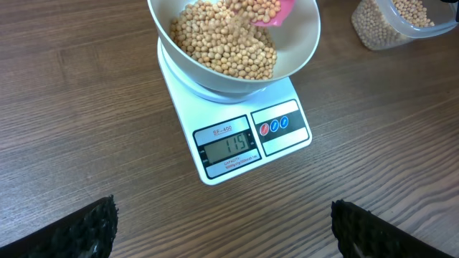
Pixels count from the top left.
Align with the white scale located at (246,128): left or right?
right
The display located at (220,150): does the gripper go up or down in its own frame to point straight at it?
down
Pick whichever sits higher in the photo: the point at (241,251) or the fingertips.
the fingertips
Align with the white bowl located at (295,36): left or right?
right
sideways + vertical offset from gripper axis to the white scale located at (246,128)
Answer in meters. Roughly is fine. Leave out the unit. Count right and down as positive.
0.02, 0.04
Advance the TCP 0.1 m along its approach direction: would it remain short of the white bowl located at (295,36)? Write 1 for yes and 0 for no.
1
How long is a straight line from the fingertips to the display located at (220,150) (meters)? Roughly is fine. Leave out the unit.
0.16
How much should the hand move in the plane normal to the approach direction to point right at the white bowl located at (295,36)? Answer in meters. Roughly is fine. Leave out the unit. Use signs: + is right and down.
0.07, -0.05
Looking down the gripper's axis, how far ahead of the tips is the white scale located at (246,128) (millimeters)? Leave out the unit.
170
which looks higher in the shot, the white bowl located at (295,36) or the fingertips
the white bowl located at (295,36)
